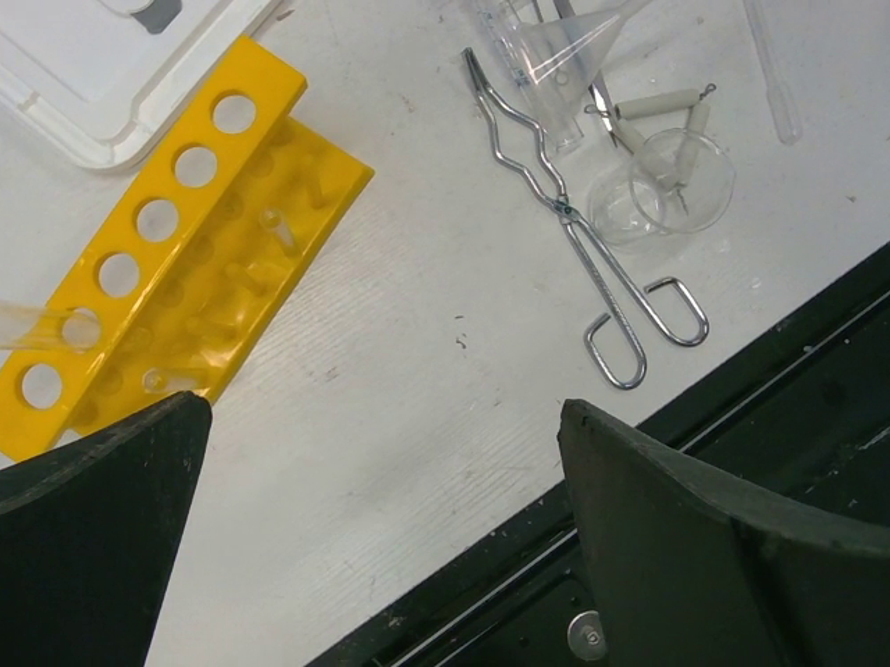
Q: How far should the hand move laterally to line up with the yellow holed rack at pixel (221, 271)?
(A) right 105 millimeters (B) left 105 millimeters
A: (B) left 105 millimeters
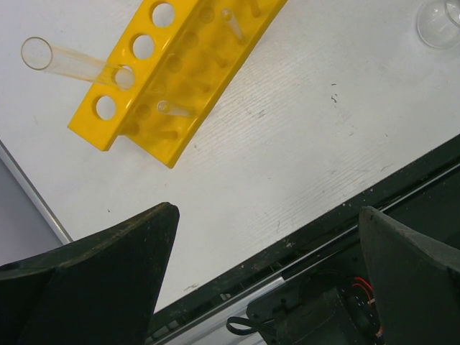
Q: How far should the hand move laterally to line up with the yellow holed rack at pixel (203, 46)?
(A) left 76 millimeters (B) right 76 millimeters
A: (A) left 76 millimeters
